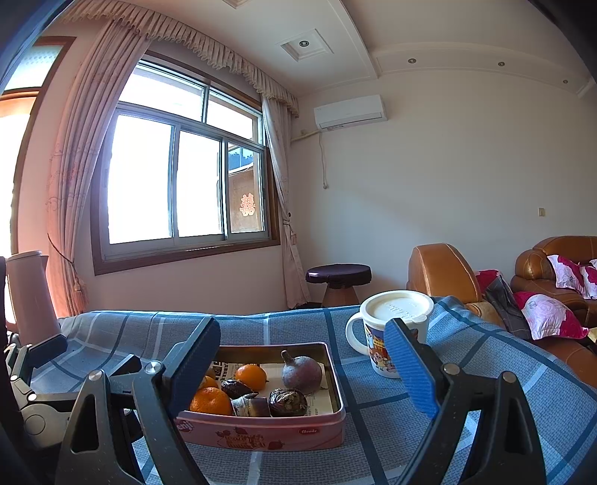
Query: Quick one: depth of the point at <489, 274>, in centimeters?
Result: 137.5cm.
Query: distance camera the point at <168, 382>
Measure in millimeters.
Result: 66mm.
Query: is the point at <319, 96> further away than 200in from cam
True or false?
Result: False.
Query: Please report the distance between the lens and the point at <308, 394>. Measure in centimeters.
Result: 24.6cm.
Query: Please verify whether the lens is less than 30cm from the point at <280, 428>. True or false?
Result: True.
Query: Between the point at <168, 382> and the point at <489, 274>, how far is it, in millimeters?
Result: 2044mm.
